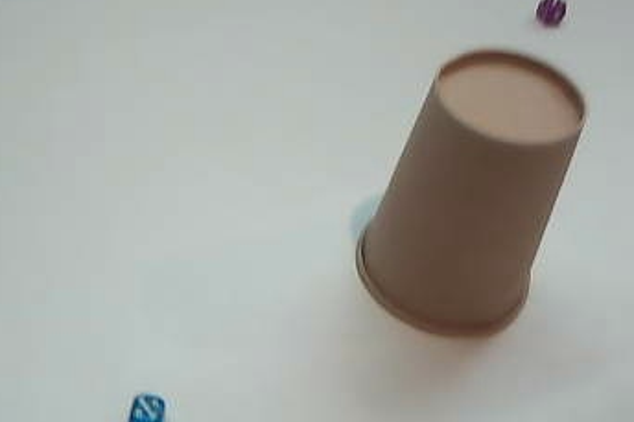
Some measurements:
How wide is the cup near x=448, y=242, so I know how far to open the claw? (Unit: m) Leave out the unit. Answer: 0.057
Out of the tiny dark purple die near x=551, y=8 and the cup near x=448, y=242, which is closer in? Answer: cup
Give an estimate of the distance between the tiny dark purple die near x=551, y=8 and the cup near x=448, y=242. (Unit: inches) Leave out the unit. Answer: 10.0
